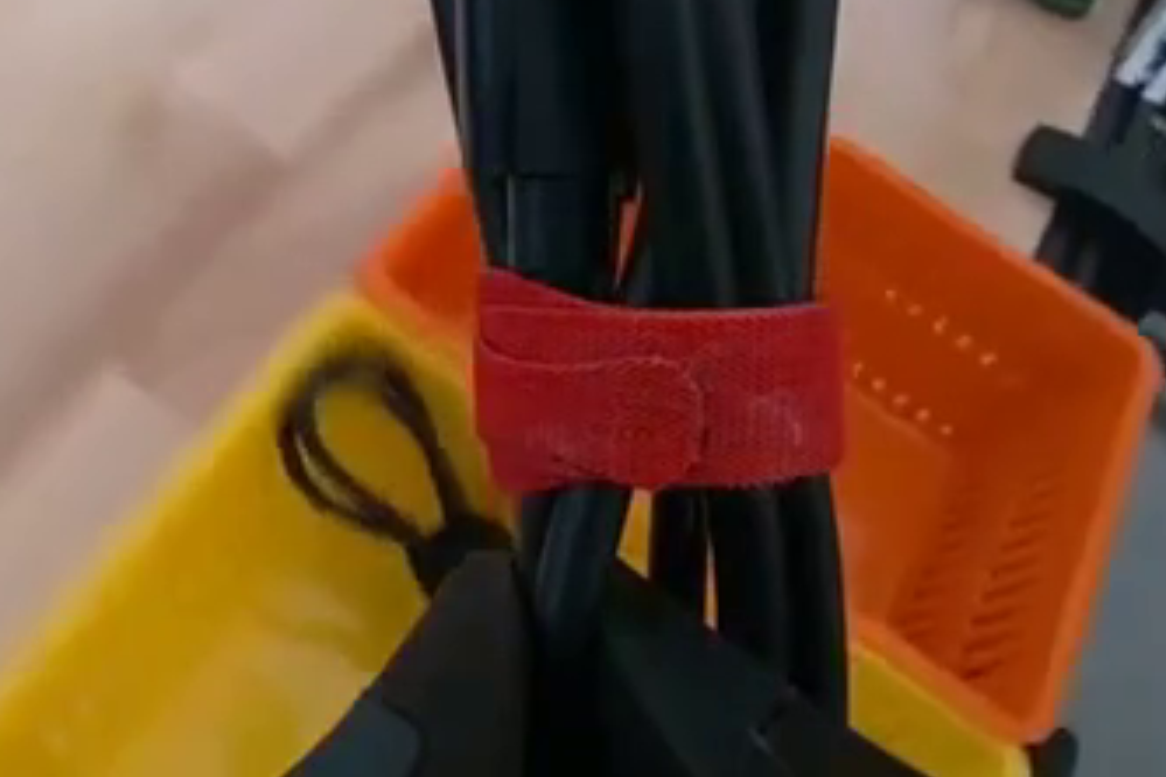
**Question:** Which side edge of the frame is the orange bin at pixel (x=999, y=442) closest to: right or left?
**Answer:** right

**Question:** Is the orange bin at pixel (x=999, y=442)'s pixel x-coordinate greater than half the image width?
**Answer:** yes

